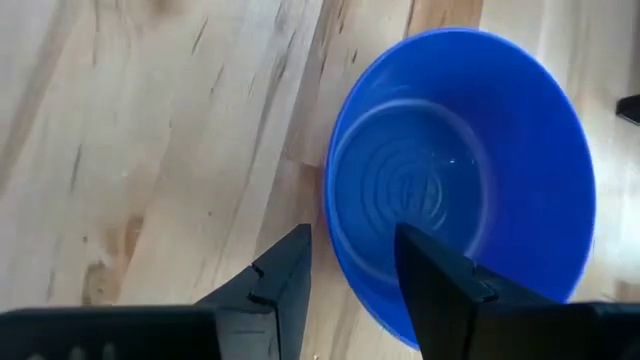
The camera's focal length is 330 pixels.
Q1. Which lies at the greater depth: the surface at <464, 129> or the surface at <51, 230>? Format: JSON
A1. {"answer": "surface at <464, 129>"}

Q2. What distance is the surface at <468, 45> from the camera at? Report lengths in cm. Format: JSON
A2. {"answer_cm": 13}

Q3. How much is the distance from the purple mini bowl at <470, 171> to the surface at <464, 129>? Report lengths in cm. Format: JSON
A3. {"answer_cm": 2}

